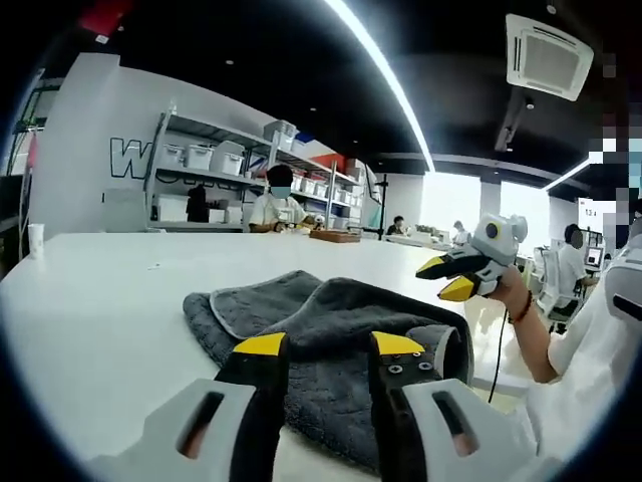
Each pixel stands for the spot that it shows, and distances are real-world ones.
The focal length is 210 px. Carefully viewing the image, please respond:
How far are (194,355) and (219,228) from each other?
2553mm

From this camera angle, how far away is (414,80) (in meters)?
2.04

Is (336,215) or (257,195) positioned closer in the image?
(257,195)

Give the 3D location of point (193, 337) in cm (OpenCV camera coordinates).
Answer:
(-15.0, 11.0, 18.9)

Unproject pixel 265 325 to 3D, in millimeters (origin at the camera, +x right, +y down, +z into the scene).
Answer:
(-69, 98, 225)

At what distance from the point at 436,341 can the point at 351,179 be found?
462.4 cm

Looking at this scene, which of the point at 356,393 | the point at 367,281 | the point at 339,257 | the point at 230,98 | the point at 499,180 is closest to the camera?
the point at 356,393

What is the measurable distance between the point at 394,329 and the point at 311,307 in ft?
0.37

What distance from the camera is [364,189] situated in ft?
16.42

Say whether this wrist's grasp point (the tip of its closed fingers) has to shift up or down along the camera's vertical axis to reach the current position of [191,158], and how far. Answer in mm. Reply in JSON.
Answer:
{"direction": "up", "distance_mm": 895}

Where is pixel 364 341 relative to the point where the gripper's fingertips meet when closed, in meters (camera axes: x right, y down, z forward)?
(0.045, 0.055, 0.077)

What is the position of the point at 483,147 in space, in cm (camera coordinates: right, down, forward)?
(336.5, -199.3, 323.2)

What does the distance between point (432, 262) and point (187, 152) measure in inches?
93.08

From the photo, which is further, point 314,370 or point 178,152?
point 178,152

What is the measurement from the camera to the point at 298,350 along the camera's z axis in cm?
18.4

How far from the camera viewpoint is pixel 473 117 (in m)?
2.42

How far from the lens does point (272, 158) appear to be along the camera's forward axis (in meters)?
2.57

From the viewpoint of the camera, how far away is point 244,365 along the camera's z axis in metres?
0.07

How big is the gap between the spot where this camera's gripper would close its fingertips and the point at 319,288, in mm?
174

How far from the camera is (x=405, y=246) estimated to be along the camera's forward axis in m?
1.72

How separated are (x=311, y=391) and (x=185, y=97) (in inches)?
124.25

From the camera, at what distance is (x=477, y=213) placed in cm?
427.3

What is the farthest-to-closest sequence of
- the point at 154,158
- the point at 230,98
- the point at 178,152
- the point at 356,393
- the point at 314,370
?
the point at 230,98 > the point at 178,152 > the point at 154,158 > the point at 314,370 > the point at 356,393

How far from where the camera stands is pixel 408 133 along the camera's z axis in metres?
3.56

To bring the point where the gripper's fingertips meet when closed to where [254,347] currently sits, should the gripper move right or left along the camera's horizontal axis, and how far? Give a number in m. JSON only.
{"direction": "left", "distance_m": 0.031}

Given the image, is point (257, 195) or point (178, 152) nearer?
point (178, 152)

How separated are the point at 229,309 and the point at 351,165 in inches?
201.55
